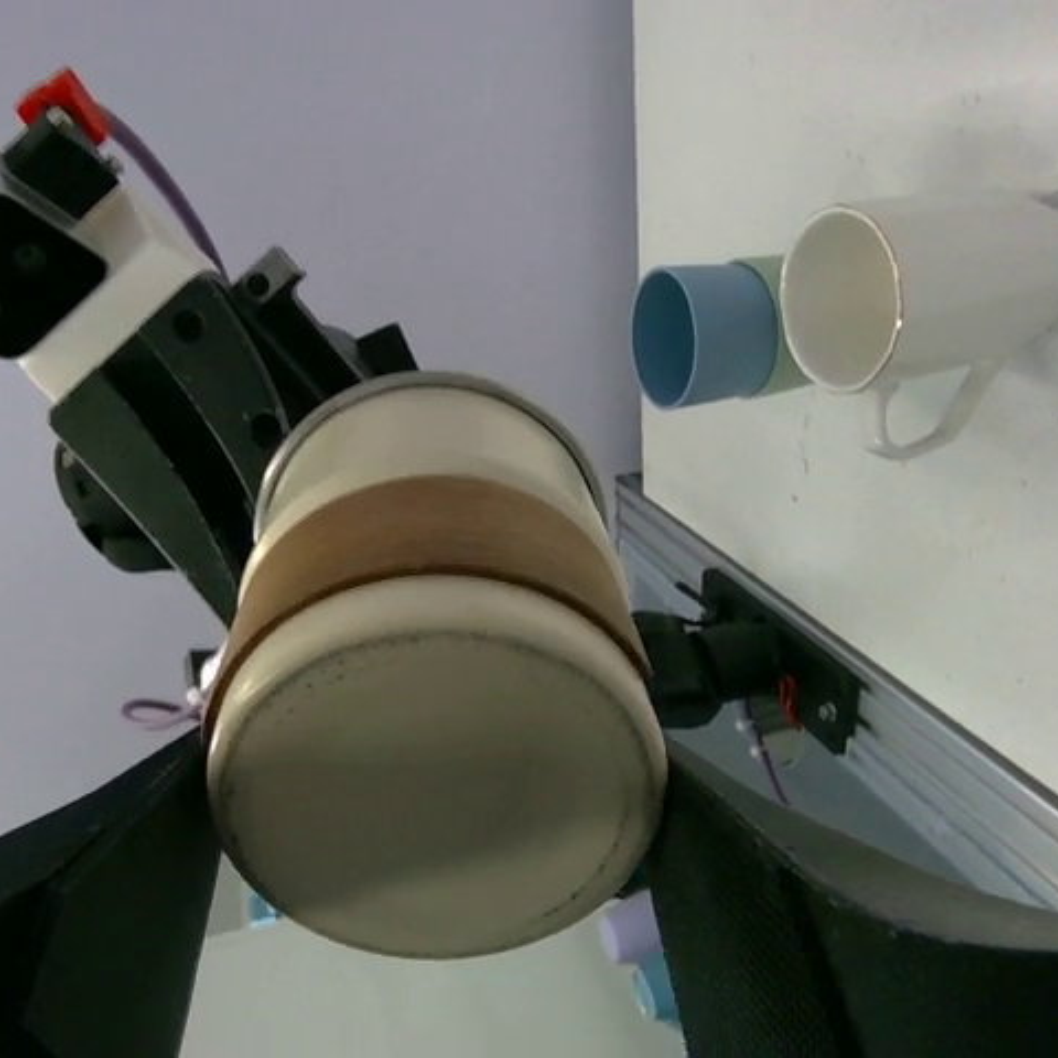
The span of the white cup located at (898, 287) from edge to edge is 119 mm.
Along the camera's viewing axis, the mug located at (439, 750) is 101 mm out.
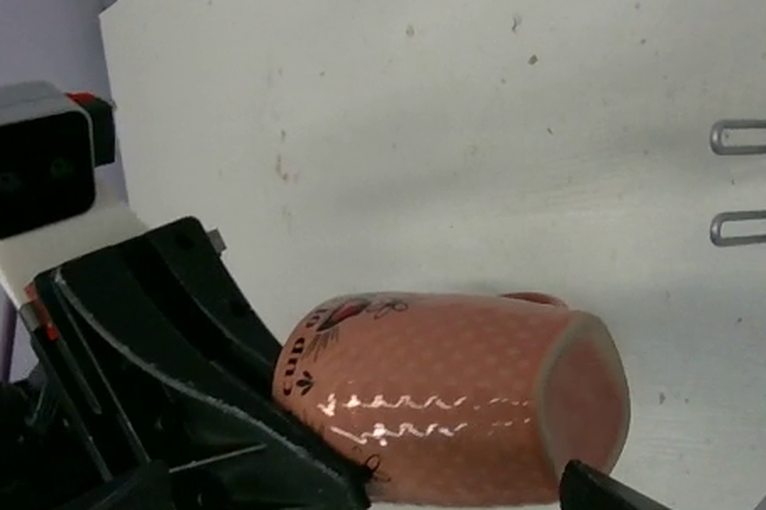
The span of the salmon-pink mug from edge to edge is 57 mm.
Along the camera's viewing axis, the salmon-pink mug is 162 mm out.
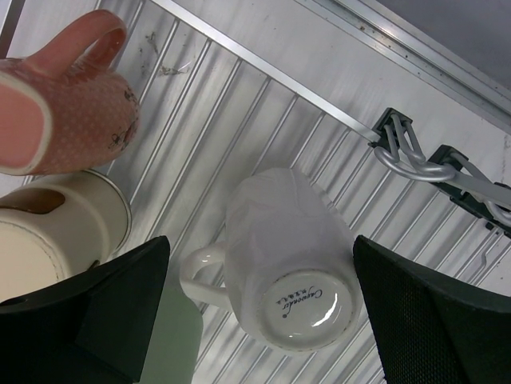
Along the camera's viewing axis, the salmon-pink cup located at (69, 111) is 145 mm out.
